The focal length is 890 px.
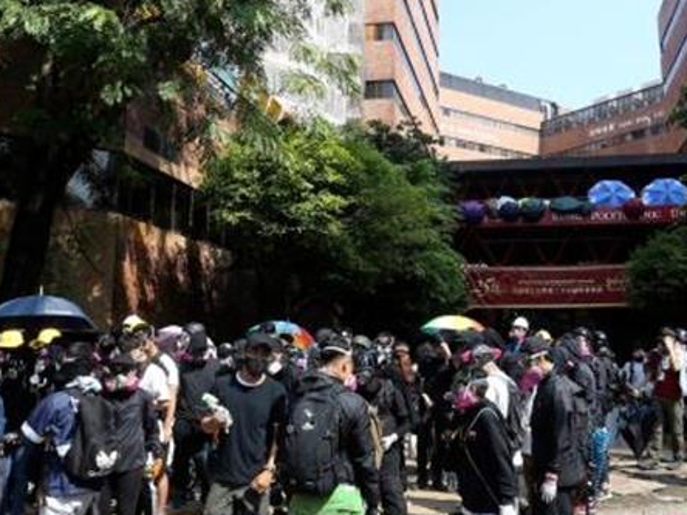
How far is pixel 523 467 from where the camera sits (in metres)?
7.15

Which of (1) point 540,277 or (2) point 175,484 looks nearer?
(2) point 175,484

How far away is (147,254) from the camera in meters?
21.1

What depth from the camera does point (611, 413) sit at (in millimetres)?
11387

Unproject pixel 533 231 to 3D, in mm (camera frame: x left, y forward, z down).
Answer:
(-6851, 31341, -933)

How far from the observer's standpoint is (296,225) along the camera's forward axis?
20.7 metres

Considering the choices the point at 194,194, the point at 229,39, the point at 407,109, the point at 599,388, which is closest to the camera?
the point at 599,388

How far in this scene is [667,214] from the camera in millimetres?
28521

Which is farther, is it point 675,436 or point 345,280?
point 345,280

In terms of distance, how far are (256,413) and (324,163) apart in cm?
1541

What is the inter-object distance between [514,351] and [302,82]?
8230 mm

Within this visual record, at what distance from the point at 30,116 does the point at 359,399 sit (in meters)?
10.4

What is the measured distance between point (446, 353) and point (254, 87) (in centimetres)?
660

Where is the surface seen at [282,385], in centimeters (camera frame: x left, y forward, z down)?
(40, 652, 90)

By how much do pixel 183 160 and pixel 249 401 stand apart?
687 inches

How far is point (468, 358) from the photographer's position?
7.33m

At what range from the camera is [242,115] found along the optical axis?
15247 mm

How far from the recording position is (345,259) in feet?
69.8

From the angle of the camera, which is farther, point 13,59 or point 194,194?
point 194,194

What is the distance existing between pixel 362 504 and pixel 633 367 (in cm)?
1056

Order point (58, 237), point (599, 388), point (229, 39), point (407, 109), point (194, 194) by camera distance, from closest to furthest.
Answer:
point (599, 388) → point (229, 39) → point (58, 237) → point (194, 194) → point (407, 109)

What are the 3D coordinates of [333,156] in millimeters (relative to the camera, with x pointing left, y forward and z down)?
(178, 21440, -2413)

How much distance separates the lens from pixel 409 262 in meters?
22.5
